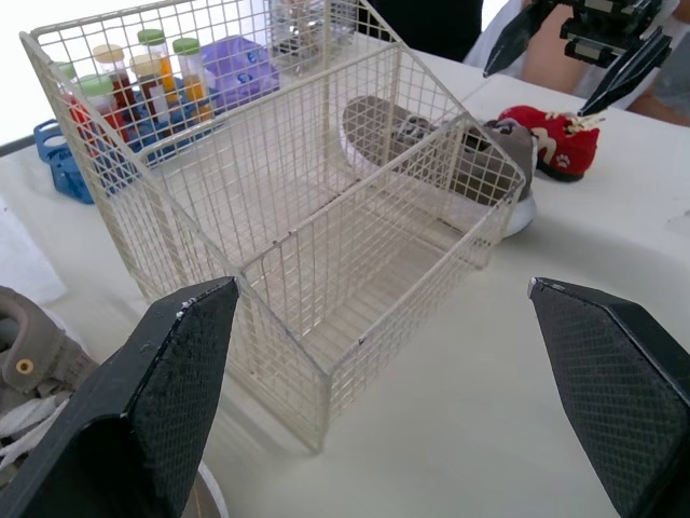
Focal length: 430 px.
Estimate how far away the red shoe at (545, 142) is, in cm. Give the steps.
Real size ≈ 7.3 cm
Endpoints: (540, 170), (551, 114)
Size in pixels = √((551 - 540)² + (170 - 114)²) = 57 px
Depth = focal length × real size / size in pixels = 430 × 7.3 / 57 = 55.1 cm
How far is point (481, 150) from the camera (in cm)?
38.5
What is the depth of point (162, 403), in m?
0.06
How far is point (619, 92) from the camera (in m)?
0.26
